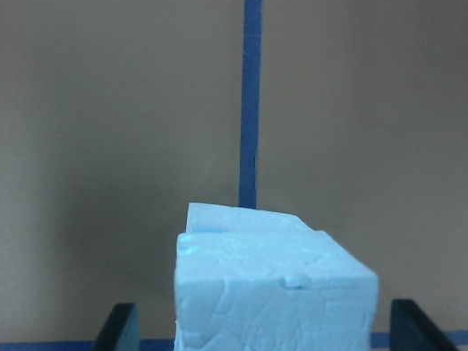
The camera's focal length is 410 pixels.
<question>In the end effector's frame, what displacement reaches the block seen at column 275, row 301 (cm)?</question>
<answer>right by 0 centimeters, up by 2 centimeters and back by 3 centimeters</answer>
